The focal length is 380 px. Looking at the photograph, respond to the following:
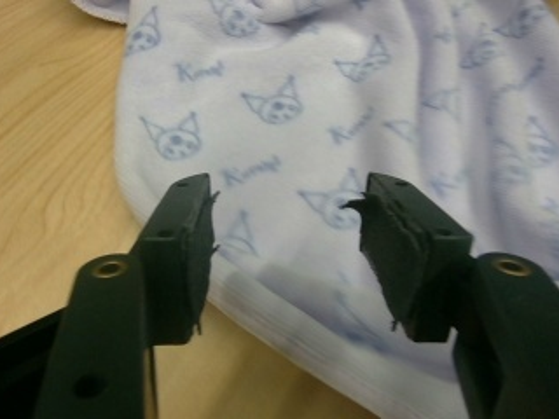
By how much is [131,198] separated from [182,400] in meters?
0.082

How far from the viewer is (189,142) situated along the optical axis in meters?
0.172

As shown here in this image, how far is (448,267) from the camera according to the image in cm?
7.7

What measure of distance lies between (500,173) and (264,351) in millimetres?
132

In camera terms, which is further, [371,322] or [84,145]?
[84,145]

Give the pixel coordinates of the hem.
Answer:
(285, 306)

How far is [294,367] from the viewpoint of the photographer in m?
0.135

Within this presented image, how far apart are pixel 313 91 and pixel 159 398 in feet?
0.484

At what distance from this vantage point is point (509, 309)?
6.3 cm

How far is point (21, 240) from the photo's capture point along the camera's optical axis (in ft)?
0.498

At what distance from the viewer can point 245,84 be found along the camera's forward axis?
0.189m

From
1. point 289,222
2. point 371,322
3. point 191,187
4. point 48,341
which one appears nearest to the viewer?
point 48,341

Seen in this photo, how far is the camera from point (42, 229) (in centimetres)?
15.4

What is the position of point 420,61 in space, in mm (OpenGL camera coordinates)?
(73, 77, -199)

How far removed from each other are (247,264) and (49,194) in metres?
0.098

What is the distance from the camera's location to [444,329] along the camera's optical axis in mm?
80

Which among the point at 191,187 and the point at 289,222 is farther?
the point at 289,222

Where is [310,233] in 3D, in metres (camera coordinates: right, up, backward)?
(0.011, -0.009, -0.145)
